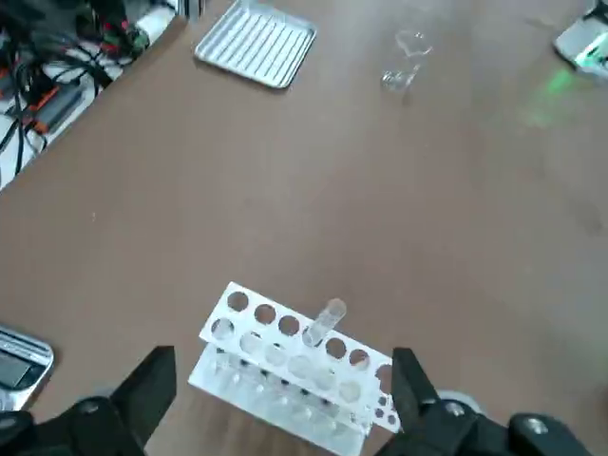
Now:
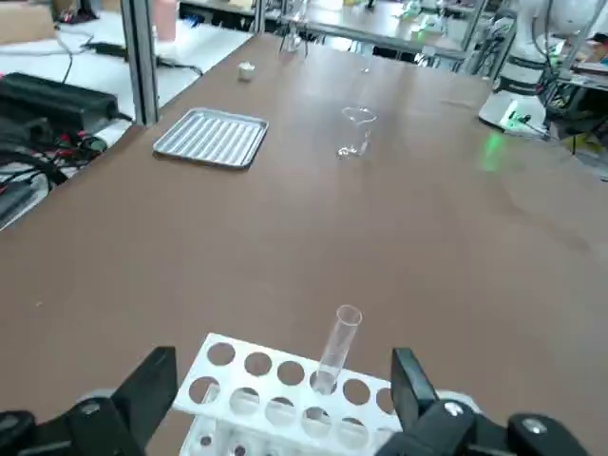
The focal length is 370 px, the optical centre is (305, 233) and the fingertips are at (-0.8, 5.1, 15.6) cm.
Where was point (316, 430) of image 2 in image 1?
[299, 372]
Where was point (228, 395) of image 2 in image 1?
[239, 336]
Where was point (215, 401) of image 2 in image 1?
[229, 338]
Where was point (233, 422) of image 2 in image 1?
[241, 356]
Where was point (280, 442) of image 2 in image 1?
[272, 376]
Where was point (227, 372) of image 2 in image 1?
[241, 317]
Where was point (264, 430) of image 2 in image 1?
[262, 366]
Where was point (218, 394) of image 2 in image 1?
[232, 333]
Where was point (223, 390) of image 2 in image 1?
[236, 331]
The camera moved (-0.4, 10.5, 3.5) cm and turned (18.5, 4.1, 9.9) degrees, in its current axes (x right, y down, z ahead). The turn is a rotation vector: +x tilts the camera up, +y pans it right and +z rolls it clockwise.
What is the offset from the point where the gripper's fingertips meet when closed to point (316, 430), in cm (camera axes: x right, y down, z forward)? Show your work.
In image 1: (299, 372)
Lens distortion: small
With the camera's turn undone = (299, 372) rotated by (-18.5, -4.1, -9.9) degrees = (309, 535)
Parallax in y = 535 - 430 = 105 px
Pixels from centre = 535 - 233 = 302 px
Depth = (focal length * move down - pixels from centre * move ahead) / parallax = (370 * 10.5 - 302 * 3.5) / 105 = (3885 - 1057) / 105 = 2828 / 105 = 26.9 cm
Right of the camera ≈ 0.8 cm
Down from the camera ≈ 14.5 cm
From the fingertips = (right, down, depth) - fingertips = (0.8, 14.5, 26.9) - (-0.8, 5.1, 15.6) = (1.6, 9.4, 11.3) cm
Between the fingers? no
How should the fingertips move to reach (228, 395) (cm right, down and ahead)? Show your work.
In image 1: (239, 336)
Lens distortion: small
With the camera's turn undone = (239, 336) rotated by (-18.5, -4.1, -9.9) degrees = (231, 501)
Parallax in y = 501 - 395 = 106 px
Pixels from centre = 501 - 233 = 268 px
Depth = (focal length * move down - pixels from centre * move ahead) / parallax = (370 * 10.5 - 268 * 3.5) / 106 = (3885 - 938) / 106 = 2947 / 106 = 27.8 cm
Right of the camera ≈ -5.8 cm
Down from the camera ≈ 12.3 cm
From the fingertips = (right, down, depth) - fingertips = (-5.8, 12.3, 27.8) - (-0.8, 5.1, 15.6) = (-5.0, 7.2, 12.2) cm
Between the fingers? no
